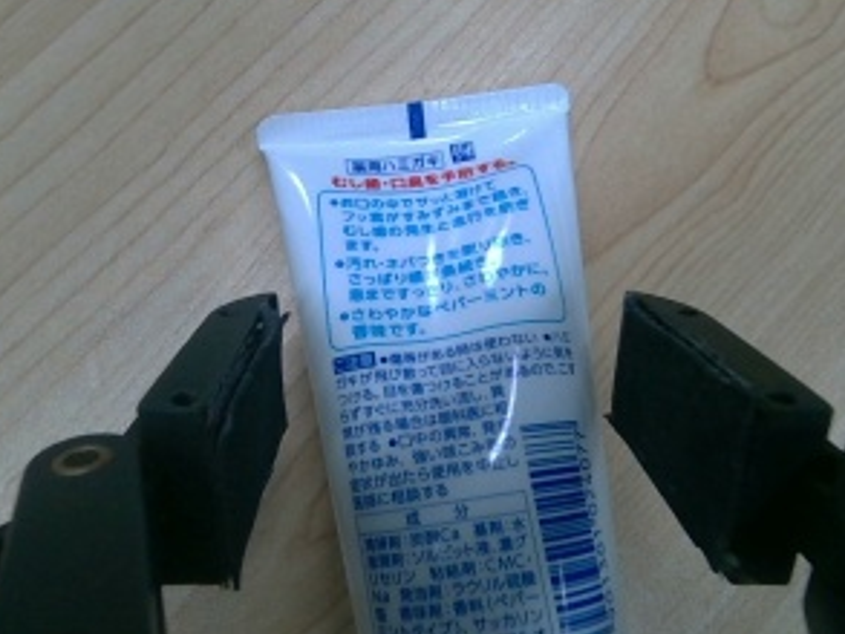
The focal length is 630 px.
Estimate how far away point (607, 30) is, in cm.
13.6
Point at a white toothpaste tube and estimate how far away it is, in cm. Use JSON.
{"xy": [422, 188], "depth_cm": 12.1}
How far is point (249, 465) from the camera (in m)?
0.080
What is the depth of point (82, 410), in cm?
12.3
